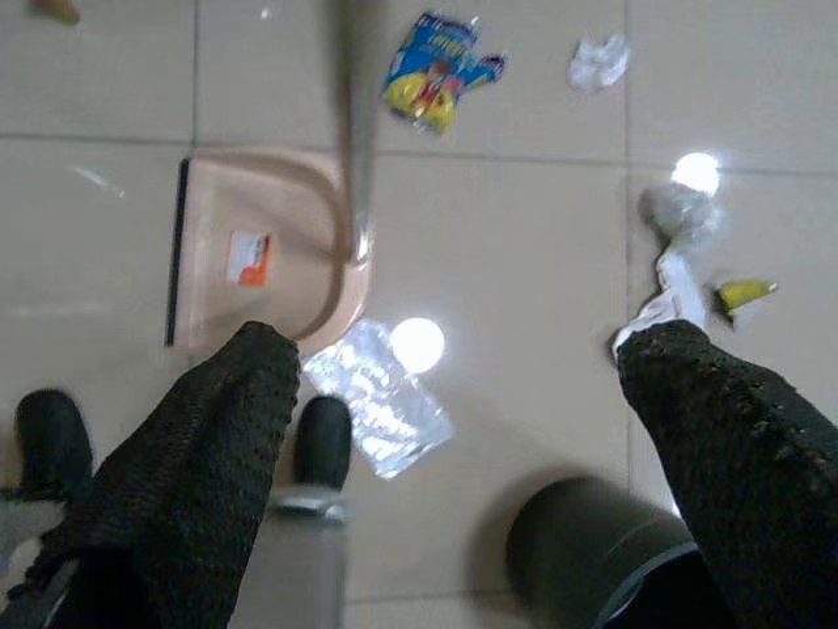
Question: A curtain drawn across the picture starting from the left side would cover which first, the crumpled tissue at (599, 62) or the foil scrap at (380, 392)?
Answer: The foil scrap.

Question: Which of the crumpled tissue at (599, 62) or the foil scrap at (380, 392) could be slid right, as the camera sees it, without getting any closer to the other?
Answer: The crumpled tissue.

